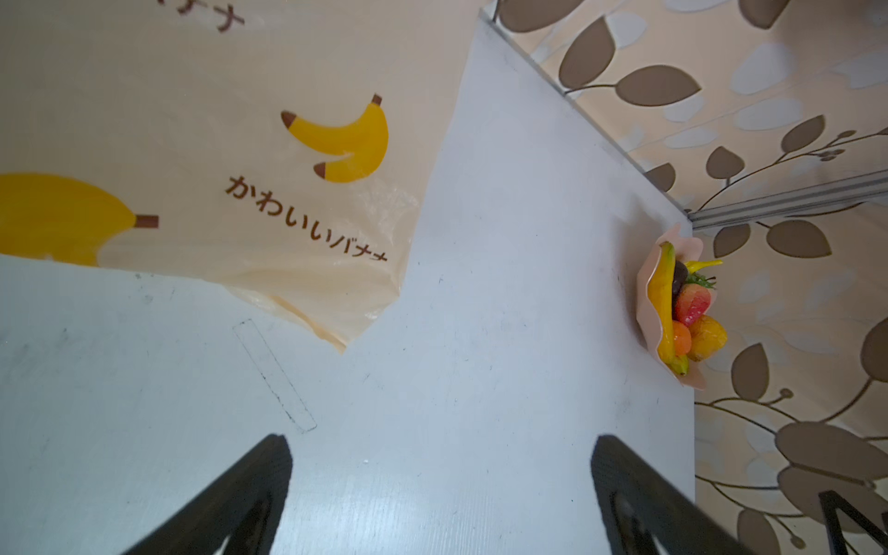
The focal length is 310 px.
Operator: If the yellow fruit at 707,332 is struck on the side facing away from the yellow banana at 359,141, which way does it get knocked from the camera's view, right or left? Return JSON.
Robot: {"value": "left"}
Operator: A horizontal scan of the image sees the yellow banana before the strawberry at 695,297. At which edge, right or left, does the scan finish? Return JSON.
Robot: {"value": "right"}
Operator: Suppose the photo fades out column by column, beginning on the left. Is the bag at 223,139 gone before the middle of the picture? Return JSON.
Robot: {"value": "yes"}
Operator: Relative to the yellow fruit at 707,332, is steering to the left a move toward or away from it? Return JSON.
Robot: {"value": "away from"}
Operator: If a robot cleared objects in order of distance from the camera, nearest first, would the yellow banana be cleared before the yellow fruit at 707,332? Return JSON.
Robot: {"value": "yes"}
